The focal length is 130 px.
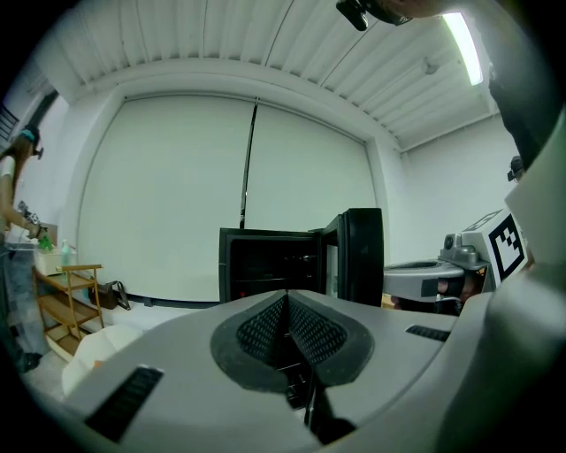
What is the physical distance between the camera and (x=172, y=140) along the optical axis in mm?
867

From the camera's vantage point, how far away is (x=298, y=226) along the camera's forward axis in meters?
1.250

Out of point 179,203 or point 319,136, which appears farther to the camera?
point 319,136

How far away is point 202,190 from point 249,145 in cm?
62.6

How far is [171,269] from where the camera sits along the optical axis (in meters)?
0.813

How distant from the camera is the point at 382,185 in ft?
5.358

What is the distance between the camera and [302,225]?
126.5cm

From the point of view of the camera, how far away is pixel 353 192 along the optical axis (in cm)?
156.9

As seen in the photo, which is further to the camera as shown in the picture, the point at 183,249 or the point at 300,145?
the point at 300,145

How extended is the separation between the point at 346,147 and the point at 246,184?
5.061ft

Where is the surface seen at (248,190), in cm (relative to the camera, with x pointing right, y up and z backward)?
(-31.2, 30.9, -112.3)

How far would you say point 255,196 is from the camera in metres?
1.140

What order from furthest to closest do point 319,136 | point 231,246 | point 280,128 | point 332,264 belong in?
1. point 319,136
2. point 280,128
3. point 332,264
4. point 231,246

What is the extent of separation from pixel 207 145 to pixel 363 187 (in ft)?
6.338

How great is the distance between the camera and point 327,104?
4.396 feet

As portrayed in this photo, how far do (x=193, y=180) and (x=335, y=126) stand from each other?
6.401 feet

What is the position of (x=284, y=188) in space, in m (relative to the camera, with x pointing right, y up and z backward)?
(0.005, 0.353, -1.240)

